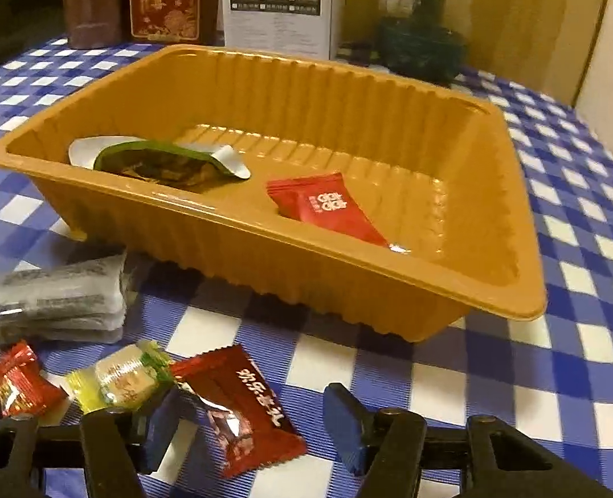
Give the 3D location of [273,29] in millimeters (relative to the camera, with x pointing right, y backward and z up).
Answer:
(-33, -469, 268)

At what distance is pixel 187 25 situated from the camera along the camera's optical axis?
1.660 feet

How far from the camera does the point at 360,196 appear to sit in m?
0.284

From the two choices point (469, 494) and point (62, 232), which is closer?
point (469, 494)

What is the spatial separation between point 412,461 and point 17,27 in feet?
3.360

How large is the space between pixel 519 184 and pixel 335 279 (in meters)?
0.110

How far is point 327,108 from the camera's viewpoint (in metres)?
0.312

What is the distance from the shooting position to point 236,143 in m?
0.325

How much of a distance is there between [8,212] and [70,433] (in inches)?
9.26

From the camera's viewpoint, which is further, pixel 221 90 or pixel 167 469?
pixel 221 90

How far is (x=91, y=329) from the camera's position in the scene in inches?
6.60

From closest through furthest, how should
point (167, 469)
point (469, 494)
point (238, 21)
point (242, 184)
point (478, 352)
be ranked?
point (469, 494) < point (167, 469) < point (478, 352) < point (242, 184) < point (238, 21)

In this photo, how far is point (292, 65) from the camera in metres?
0.305

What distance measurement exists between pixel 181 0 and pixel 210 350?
507 millimetres

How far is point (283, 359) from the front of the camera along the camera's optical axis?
0.182 meters

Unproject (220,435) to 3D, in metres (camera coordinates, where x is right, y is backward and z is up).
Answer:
(-0.030, -0.139, -0.066)

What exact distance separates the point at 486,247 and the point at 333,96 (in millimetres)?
175

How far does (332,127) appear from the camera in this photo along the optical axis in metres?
0.318

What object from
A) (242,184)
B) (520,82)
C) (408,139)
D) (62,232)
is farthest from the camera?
(520,82)

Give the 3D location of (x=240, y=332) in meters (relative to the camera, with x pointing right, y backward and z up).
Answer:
(-0.030, -0.190, -0.038)

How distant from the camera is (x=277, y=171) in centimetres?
29.7

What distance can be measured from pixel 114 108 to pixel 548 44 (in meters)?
0.613

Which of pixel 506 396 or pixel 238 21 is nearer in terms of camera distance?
pixel 506 396
